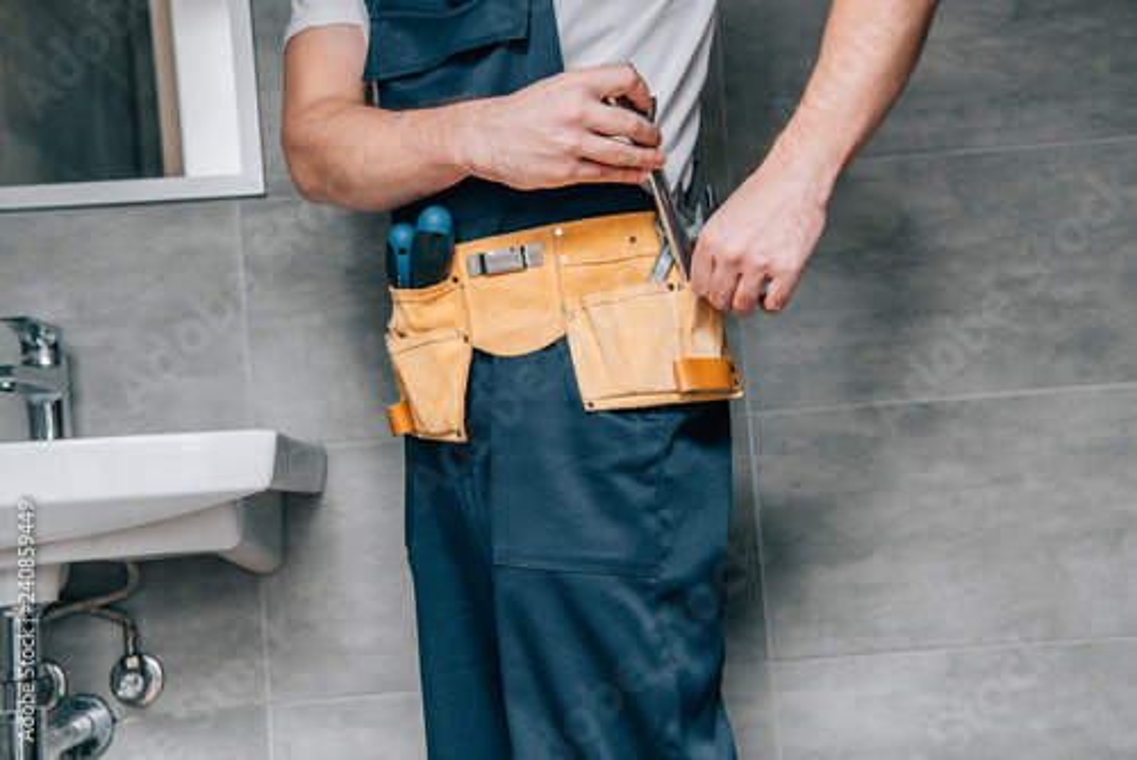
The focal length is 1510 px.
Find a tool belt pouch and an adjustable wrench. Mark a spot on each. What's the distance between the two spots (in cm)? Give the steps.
Tool belt pouch: at (551, 306), depth ~ 164.4 cm
Adjustable wrench: at (665, 212), depth ~ 160.5 cm
Offset in the image plane ~ 15.6 cm
Depth offset = 164.4 - 160.5 = 3.9 cm
Total distance = sqrt(offset in the image plane**2 + depth offset**2) = sqrt(15.6**2 + 3.9**2) = 16.1 cm
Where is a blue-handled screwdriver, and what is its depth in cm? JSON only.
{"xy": [433, 246], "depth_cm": 166.8}
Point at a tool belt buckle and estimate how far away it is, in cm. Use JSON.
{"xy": [503, 260], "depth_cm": 165.5}
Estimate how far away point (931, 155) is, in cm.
235.0
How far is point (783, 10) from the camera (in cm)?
234.8
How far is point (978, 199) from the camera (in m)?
2.347
